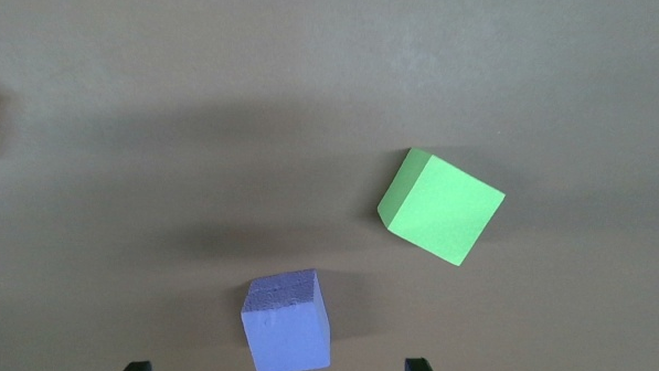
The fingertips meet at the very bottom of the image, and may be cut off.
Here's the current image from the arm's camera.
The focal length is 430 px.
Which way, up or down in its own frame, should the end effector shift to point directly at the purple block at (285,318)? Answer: down
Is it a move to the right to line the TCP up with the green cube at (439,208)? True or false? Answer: true
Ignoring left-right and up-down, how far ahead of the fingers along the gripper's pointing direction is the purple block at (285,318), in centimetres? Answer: 16 centimetres
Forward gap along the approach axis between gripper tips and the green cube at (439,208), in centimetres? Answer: 14 centimetres
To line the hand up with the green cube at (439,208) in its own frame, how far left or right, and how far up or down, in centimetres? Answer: right by 10 centimetres, up by 4 centimetres
